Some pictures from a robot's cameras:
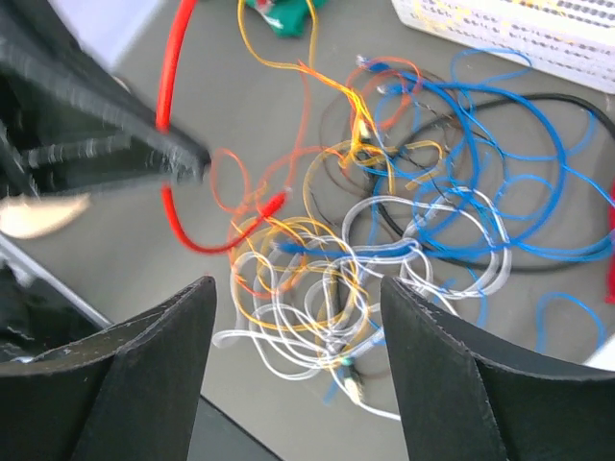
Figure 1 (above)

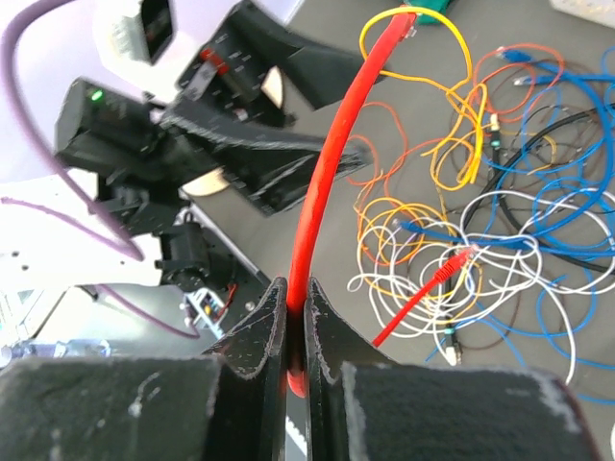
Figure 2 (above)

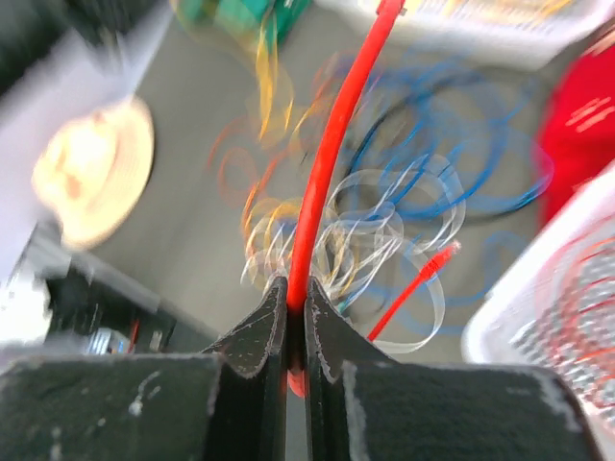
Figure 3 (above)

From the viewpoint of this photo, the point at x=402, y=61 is 555 millimetres away.
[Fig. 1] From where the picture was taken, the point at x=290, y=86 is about 513 millimetres away.
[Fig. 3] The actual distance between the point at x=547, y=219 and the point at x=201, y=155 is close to 522 millimetres.
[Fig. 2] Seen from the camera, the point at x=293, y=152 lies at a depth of 230 millimetres.
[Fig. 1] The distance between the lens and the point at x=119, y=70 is 613 millimetres.
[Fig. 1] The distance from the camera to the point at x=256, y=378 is 403 millimetres.
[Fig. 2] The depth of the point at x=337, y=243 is 550 millimetres.
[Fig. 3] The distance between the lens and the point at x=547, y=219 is 418 millimetres.
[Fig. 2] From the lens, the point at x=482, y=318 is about 431 millimetres away.
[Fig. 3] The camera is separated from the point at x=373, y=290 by 486 millimetres.
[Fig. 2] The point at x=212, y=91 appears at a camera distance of 264 millimetres.
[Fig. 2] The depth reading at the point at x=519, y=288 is 419 millimetres.
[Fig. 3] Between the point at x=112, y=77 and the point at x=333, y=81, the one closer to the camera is the point at x=333, y=81.
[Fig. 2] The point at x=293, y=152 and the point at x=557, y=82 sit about 407 millimetres from each other.
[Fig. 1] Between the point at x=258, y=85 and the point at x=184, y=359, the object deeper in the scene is the point at x=258, y=85.
